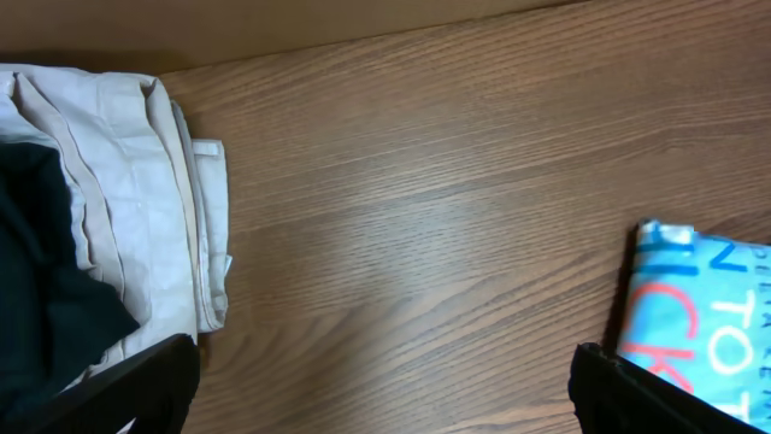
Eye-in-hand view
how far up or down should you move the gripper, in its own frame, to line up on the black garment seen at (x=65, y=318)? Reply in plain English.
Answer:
In the tool frame, the vertical correction needed to align with the black garment seen at (x=65, y=318) is 9.0 centimetres down.
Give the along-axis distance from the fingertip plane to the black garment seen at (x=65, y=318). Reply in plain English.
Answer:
The approach depth from the fingertips to the black garment seen at (x=65, y=318) is about 11.7 centimetres.
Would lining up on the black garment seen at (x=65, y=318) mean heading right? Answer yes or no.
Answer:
No
